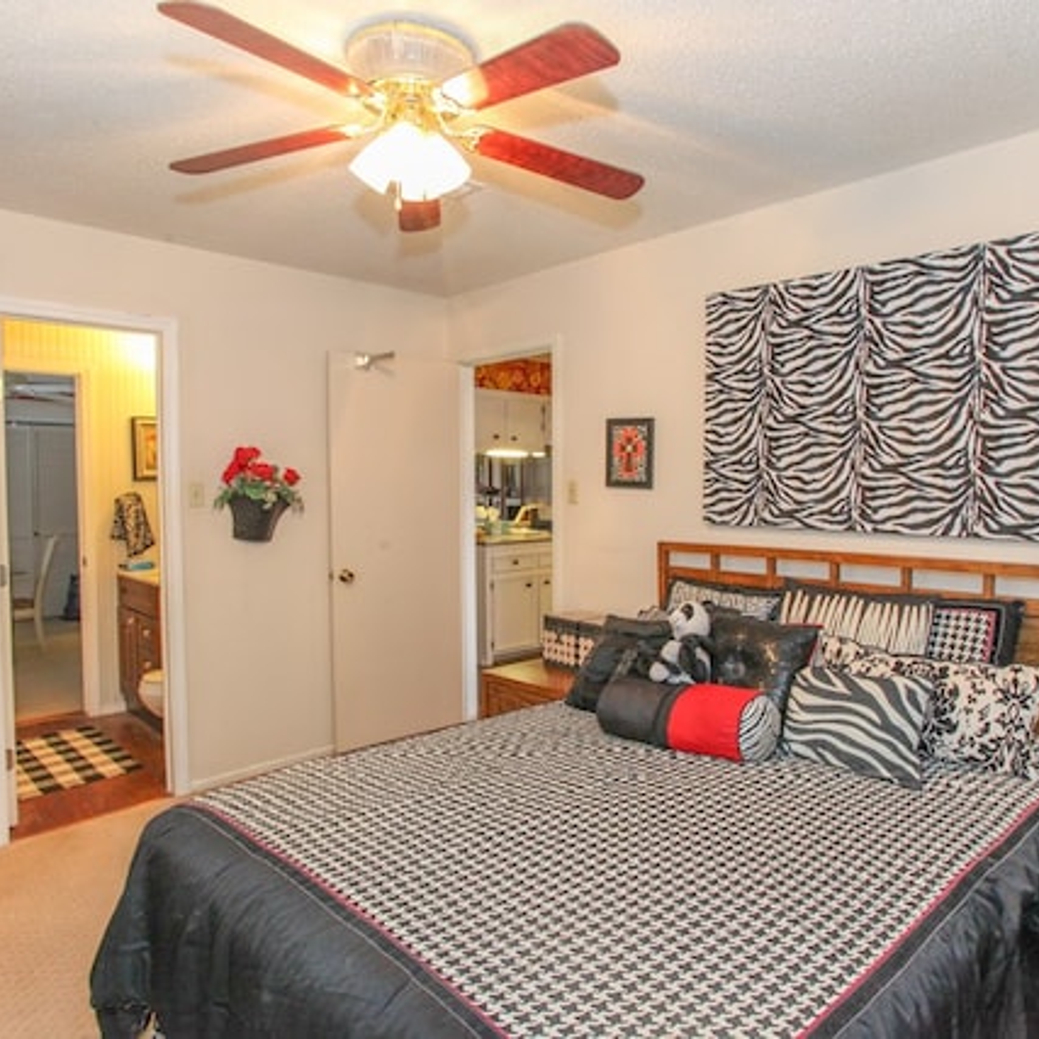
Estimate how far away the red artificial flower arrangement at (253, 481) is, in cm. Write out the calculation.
Edges: (220, 478), (301, 478)
Physical size ~ 38.0 cm
Size in pixels = 301 - 220 = 81 px
Focal length ~ 810 px
Depth = focal length * physical size / size in pixels = 810 * 38.0 / 81 = 380.0 cm
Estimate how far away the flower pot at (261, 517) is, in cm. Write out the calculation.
Edges: (227, 508), (289, 509)
Physical size ~ 28.9 cm
Size in pixels = sqrt((289 - 227)**2 + (509 - 508)**2) = 62 px
Depth = focal length * physical size / size in pixels = 810 * 28.9 / 62 = 377.6 cm
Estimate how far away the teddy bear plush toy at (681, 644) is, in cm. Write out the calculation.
Edges: (681, 603), (681, 684)
Physical size ~ 26.5 cm
Size in pixels = 684 - 603 = 81 px
Depth = focal length * physical size / size in pixels = 810 * 26.5 / 81 = 265.0 cm
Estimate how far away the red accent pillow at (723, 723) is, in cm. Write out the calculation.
Edges: (667, 712), (780, 731)
Physical size ~ 32.4 cm
Size in pixels = sqrt((780 - 667)**2 + (731 - 712)**2) = 115 px
Depth = focal length * physical size / size in pixels = 810 * 32.4 / 115 = 228.2 cm
